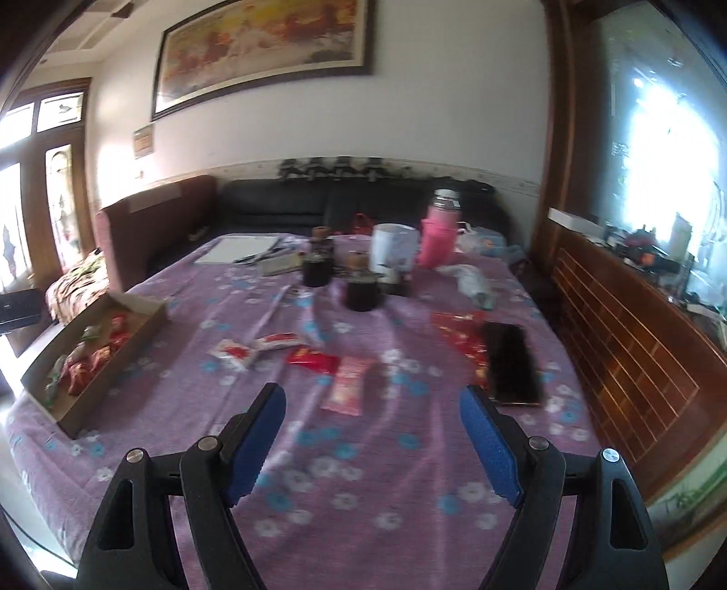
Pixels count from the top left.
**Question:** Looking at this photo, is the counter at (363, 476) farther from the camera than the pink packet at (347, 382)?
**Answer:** No.

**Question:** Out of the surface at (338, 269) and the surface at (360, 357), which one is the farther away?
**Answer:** The surface at (338, 269).

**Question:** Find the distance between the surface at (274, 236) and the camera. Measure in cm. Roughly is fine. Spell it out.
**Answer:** Seventy-eight centimetres.

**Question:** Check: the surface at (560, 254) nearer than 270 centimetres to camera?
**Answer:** Yes.

